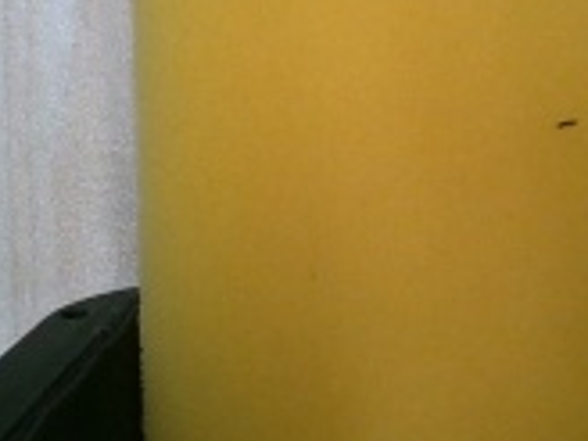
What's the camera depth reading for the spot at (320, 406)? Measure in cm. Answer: 6.7
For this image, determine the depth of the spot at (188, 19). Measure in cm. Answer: 8.1
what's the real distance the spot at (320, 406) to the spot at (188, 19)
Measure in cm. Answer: 4.1
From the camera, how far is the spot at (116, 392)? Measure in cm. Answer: 8.0
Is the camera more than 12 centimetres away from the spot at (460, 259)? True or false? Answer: False
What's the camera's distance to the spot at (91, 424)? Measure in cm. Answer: 7.6
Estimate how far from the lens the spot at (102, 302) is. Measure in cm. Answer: 9.2
